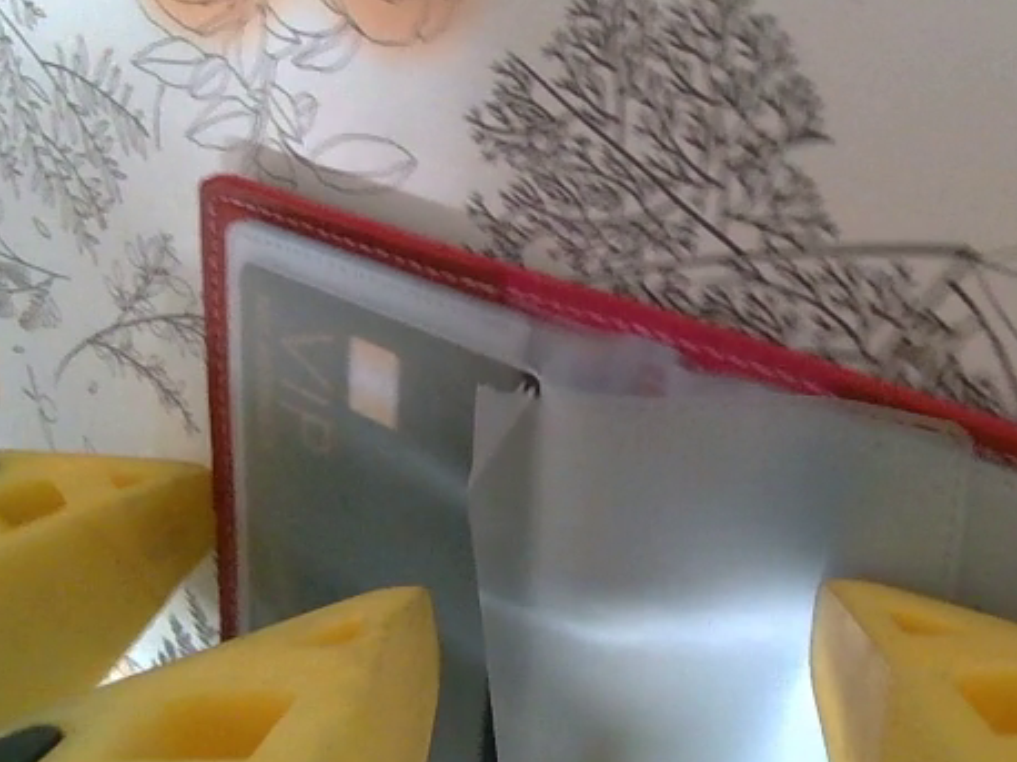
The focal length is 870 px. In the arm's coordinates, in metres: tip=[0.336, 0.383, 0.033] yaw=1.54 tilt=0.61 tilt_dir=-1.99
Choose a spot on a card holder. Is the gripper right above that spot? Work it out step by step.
Card holder: pixel (789, 361)
Going straight down, the gripper lands at: (673, 578)
Gap right in the image ≈ 0.011 m
Gap up in the image ≈ 0.026 m
Image right, in the arm's axes = (cos(yaw), sin(yaw)) = (cos(1.54), sin(1.54)) = (0.031, 1.000)
Image up, in the arm's axes = (-sin(yaw), cos(yaw)) = (-1.000, 0.031)
Move = gap right × image right + gap up × image up = 0.011 × (0.031, 1.000) + 0.026 × (-1.000, 0.031) = (-0.026, 0.012) m
New position = tip + move = (0.336, 0.383) + (-0.026, 0.012) = (0.310, 0.395) m
Distance to move = √((-0.026)² + 0.012²) = 0.029 m
Lined up (within 0.02 m)? 0.029 ≥ 0.02, so no
